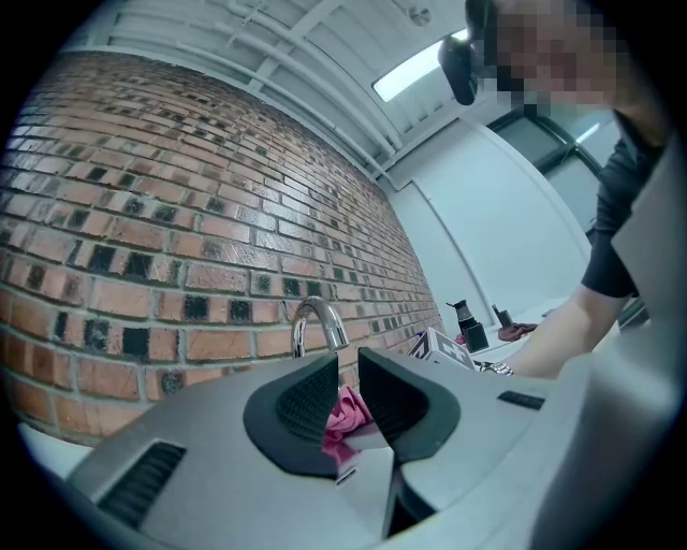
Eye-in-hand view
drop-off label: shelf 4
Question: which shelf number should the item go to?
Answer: it should go to shelf 4.

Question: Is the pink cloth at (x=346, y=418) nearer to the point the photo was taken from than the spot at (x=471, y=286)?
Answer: yes

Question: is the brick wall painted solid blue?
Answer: no, the bricks are mostly reddish-brown with some dark ones.

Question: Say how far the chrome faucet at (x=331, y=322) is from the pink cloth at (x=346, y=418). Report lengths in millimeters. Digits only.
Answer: 130

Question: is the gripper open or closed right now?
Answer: it's mostly closed, with just a narrow gap between the fingers.

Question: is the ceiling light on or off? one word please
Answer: on

